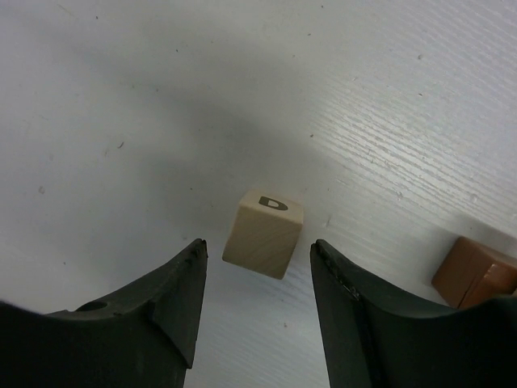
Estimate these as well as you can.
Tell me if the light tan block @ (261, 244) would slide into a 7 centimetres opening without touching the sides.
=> yep
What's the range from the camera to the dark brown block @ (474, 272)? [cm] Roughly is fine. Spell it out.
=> fourteen centimetres
